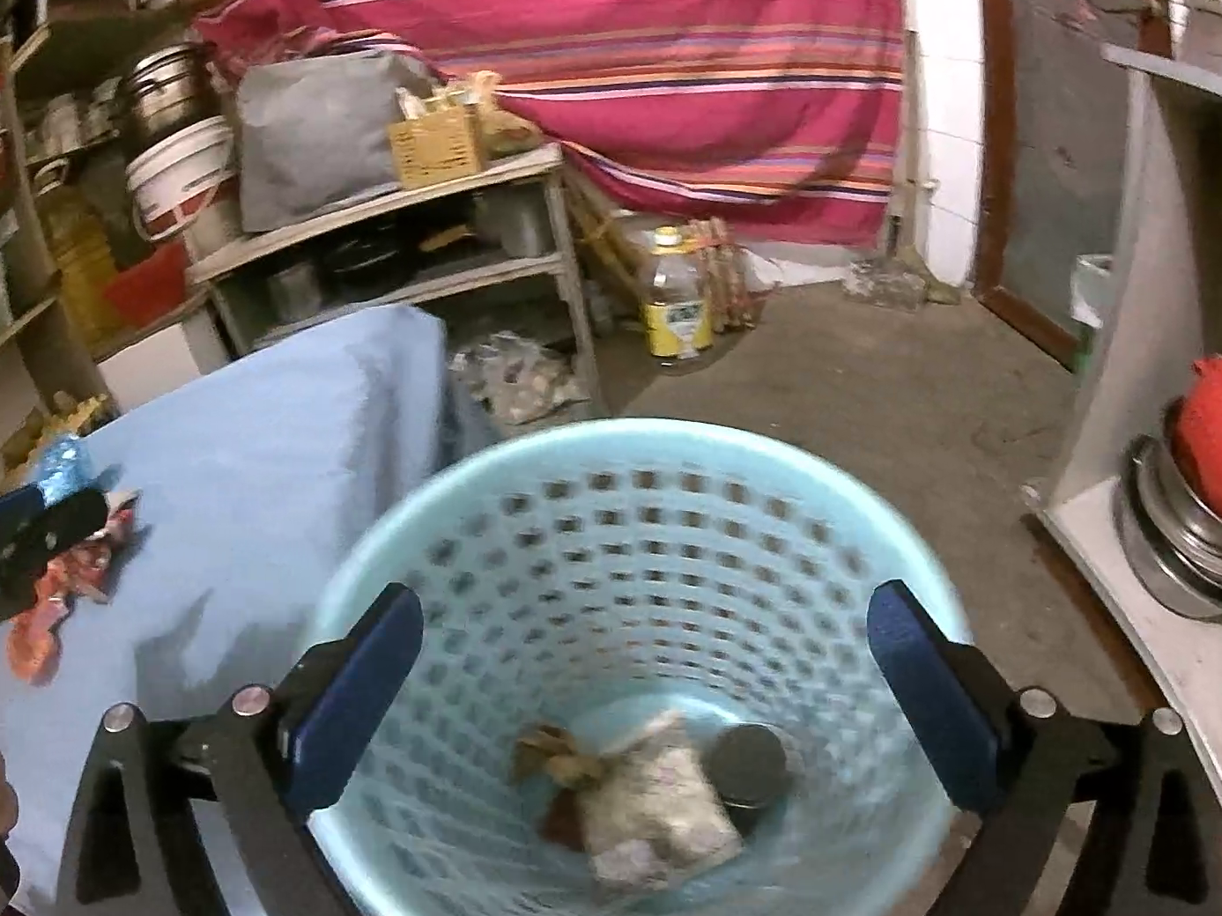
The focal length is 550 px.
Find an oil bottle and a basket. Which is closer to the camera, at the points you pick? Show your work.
Oil bottle: pixel (676, 299), depth ≈ 120.8 cm
Basket: pixel (436, 148), depth ≈ 81.4 cm
Depths: 81.4 < 120.8
Closer to the camera: basket
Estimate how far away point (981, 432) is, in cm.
99.1
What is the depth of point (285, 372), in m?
0.437
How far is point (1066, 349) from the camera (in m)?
1.095
